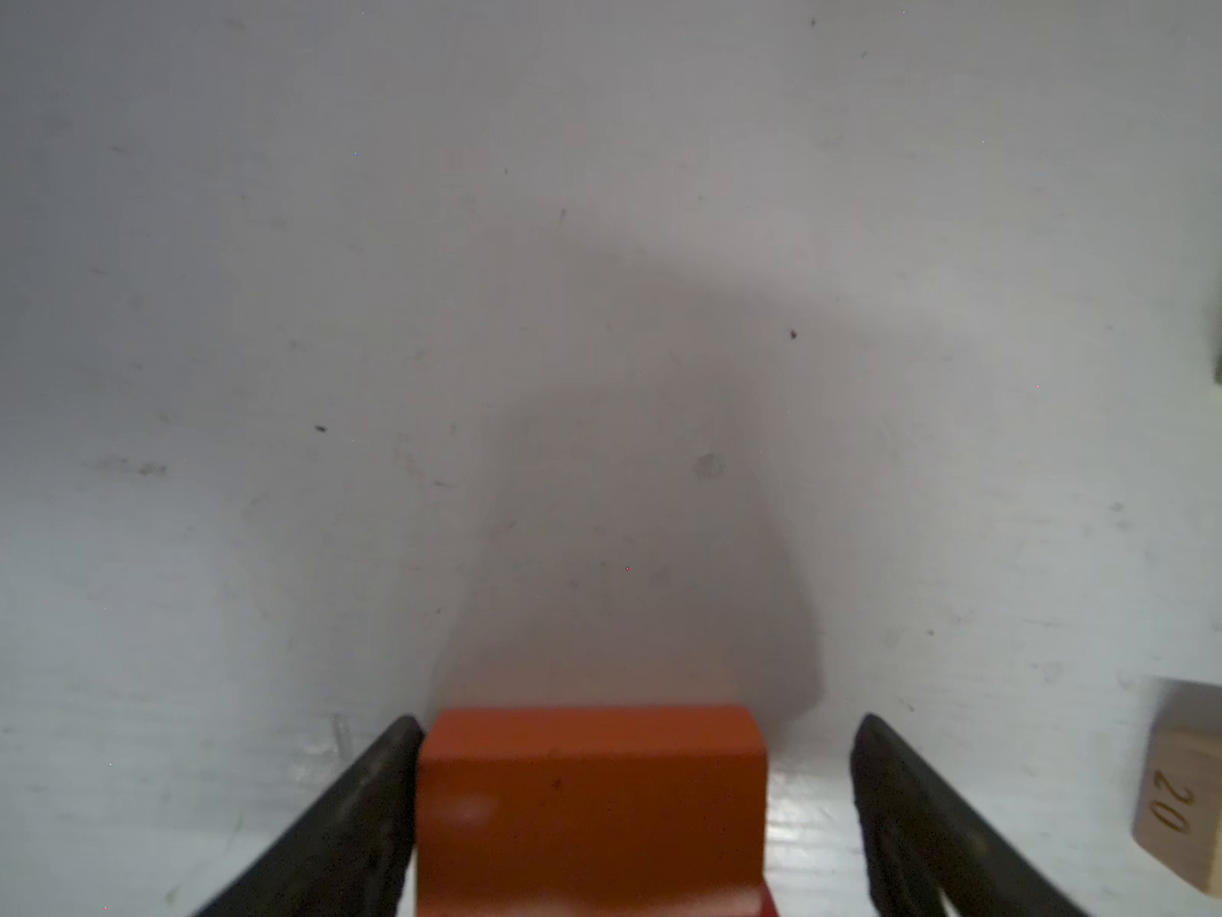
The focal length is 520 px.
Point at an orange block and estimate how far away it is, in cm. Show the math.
Pixel: (598, 813)
Opposite edges: (416, 811), (764, 811)
Size in the image = 764 - 416 = 348 px
True size: about 5.9 cm
Depth = focal length * true size / size in the image = 520 * 5.9 / 348 = 8.8 cm
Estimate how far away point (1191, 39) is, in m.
0.106
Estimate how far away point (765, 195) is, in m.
0.098
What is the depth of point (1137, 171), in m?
0.105
